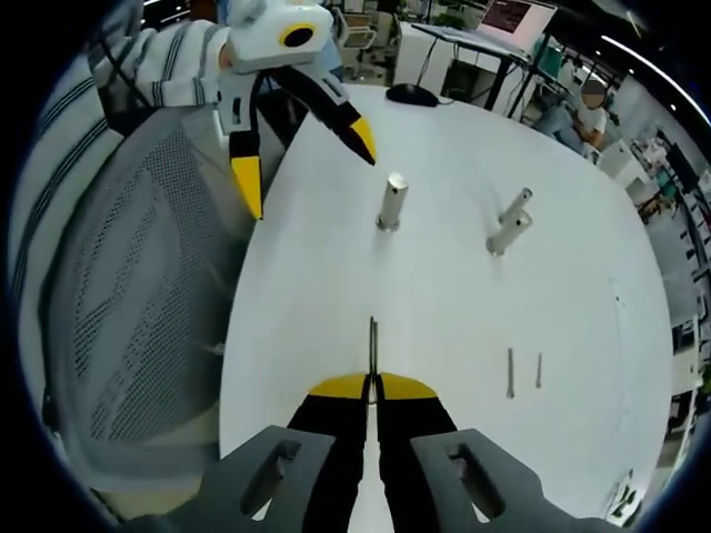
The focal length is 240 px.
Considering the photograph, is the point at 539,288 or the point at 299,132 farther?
the point at 299,132

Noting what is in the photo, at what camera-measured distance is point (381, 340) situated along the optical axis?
0.199 metres

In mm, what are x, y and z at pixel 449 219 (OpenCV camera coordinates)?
(96, -60, 261)

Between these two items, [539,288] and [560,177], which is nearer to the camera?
[539,288]

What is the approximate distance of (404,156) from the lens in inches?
11.94

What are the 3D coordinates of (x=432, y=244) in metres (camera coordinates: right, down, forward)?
(0.069, -0.027, 0.244)

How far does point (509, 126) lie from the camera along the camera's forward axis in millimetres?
410

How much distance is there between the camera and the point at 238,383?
169 mm

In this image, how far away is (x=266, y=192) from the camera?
0.892ft

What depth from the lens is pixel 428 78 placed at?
133.5 cm

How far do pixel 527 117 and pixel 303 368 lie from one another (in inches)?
106.12

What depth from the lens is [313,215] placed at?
0.247 m

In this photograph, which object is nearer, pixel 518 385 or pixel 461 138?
pixel 518 385

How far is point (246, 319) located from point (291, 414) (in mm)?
96

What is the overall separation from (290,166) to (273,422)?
0.972ft

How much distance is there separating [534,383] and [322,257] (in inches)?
10.45

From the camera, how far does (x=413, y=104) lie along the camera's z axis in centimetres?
38.5
